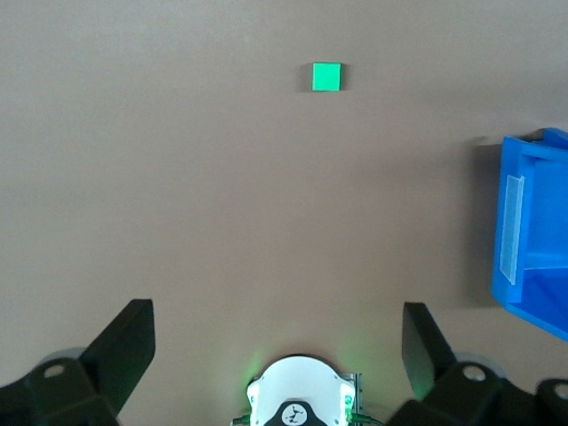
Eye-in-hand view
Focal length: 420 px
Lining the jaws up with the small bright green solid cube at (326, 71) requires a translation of 3.6 cm right and 15.4 cm up.
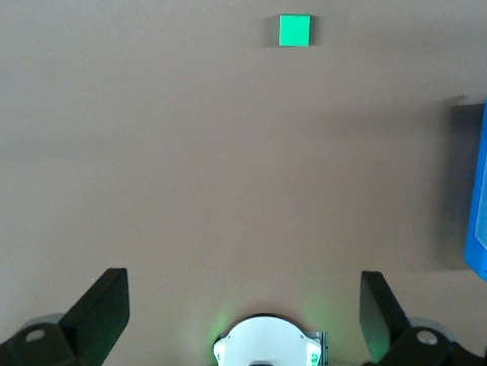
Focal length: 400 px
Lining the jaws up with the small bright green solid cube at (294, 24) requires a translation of 4.0 cm right and 17.8 cm up.
